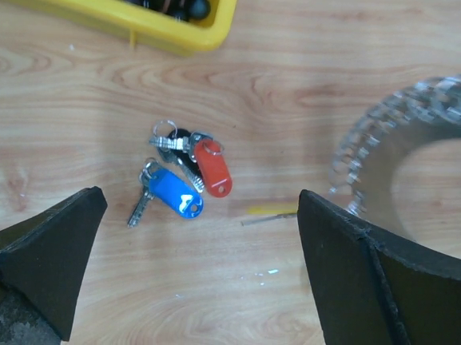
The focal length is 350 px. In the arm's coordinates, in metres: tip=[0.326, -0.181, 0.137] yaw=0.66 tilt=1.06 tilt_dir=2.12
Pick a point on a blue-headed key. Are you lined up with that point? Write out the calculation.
Blue-headed key: at (179, 193)
Where the gripper would land if lowered straight down: (167, 203)
Offset right in the image: about 0.009 m
Offset up in the image: about 0.007 m
Image right, in the arm's axes = (cos(yaw), sin(yaw)) = (cos(0.66), sin(0.66)) = (0.790, 0.613)
Image up, in the arm's axes = (-sin(yaw), cos(yaw)) = (-0.613, 0.790)
Move = offset right * image right + offset up * image up = 0.009 * (0.790, 0.613) + 0.007 * (-0.613, 0.790) = (0.003, 0.011) m
Goal = tip + move = (0.326, -0.181) + (0.003, 0.011) = (0.329, -0.170) m
Length of the move = sqrt(0.003^2 + 0.011^2) = 0.011 m
Lined up (within 0.02 m)? 0.011 < 0.02, so yes
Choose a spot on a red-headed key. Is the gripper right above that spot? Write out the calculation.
Red-headed key: at (213, 168)
Where the gripper would land if lowered straight down: (167, 203)
Offset right in the image: about 0.035 m
Offset up in the image: about 0.027 m
Image right, in the arm's axes = (cos(yaw), sin(yaw)) = (cos(0.66), sin(0.66)) = (0.790, 0.613)
Image up, in the arm's axes = (-sin(yaw), cos(yaw)) = (-0.613, 0.790)
Move = offset right * image right + offset up * image up = 0.035 * (0.790, 0.613) + 0.027 * (-0.613, 0.790) = (0.011, 0.043) m
Goal = tip + move = (0.326, -0.181) + (0.011, 0.043) = (0.337, -0.138) m
Length of the move = sqrt(0.011^2 + 0.043^2) = 0.044 m
Lined up (within 0.02 m)? 0.044 >= 0.02, so no
